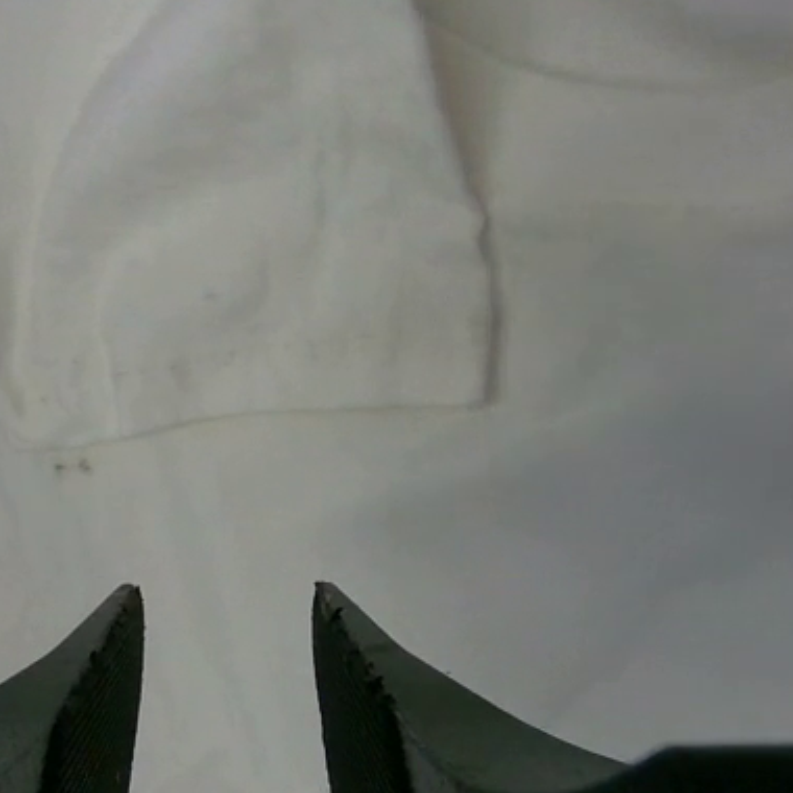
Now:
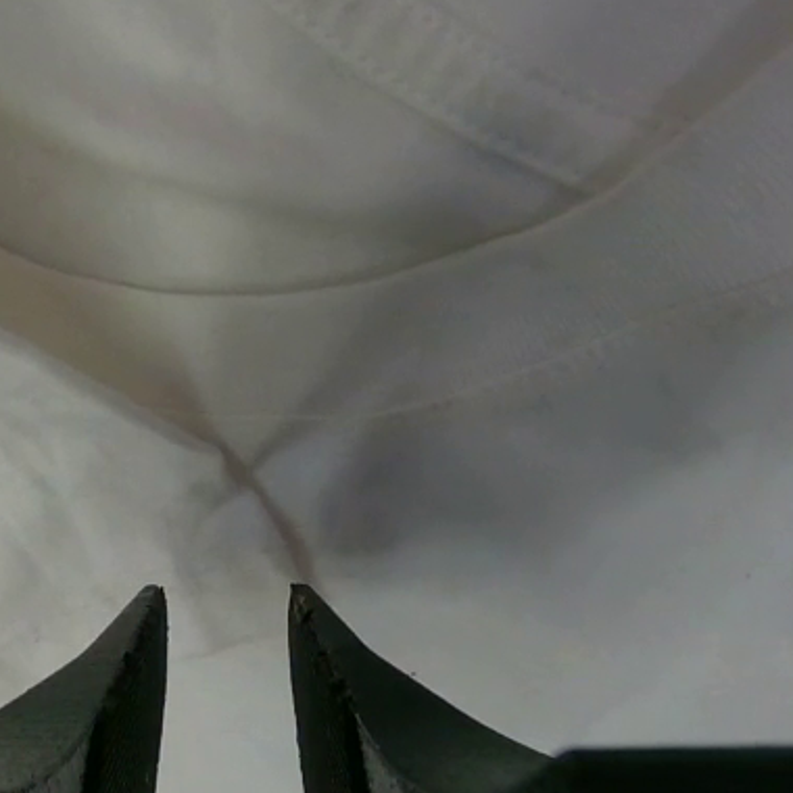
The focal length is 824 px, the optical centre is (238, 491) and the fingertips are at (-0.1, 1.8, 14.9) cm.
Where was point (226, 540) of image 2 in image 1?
[443, 305]
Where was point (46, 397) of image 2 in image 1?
[396, 98]
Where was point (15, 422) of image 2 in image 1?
[346, 123]
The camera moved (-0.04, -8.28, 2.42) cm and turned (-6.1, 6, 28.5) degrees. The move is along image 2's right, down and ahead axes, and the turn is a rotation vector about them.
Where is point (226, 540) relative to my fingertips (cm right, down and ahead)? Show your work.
Match in image 1: (443, 305)
Lens distortion: small
With the camera's turn undone = (443, 305) rotated by (6.1, -6, -28.5) degrees = (226, 160)
Disparity in y = 160 - 540 = -380 px
Pixels from centre = 160 - 491 = -331 px
Depth = (focal length * move down - pixels from centre * move ahead) / disparity = (824 * (-8.28) - (-331) * 2.42) / (-380) = (-6822.72 - (-801.02)) / (-380) = -6021.7 / (-380) = 15.8 cm
Right of the camera = (x - centre x) * depth / focal length = (226 - 238) * 15.8 / 824 = -0.2 cm
Down from the camera = (y - centre y) * depth / focal length = (540 - 491) * 15.8 / 824 = 0.9 cm
Offset = (right, down, depth) - fingertips = (-0.2, 0.9, 15.8) - (-0.1, 1.8, 14.9) = (-0.1, -0.9, 0.9) cm
Between the fingers? maybe
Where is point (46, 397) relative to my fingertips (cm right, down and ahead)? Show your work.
Match in image 1: (396, 98)
Lens distortion: small
With the camera's turn undone = (396, 98) rotated by (6.1, -6, -28.5) degrees = (78, -20)
Disparity in y = -20 - 397 = -417 px
Pixels from centre = -20 - 491 = -511 px
Depth = (focal length * move down - pixels from centre * move ahead) / disparity = (824 * (-8.28) - (-511) * 2.42) / (-417) = (-6822.72 - (-1236.62)) / (-417) = -5586.1 / (-417) = 13.4 cm
Right of the camera = (x - centre x) * depth / focal length = (46 - 238) * 13.4 / 824 = -3.1 cm
Down from the camera = (y - centre y) * depth / focal length = (397 - 491) * 13.4 / 824 = -1.5 cm
Offset = (right, down, depth) - fingertips = (-3.1, -1.5, 13.4) - (-0.1, 1.8, 14.9) = (-3.0, -3.3, -1.5) cm
Between the fingers? no
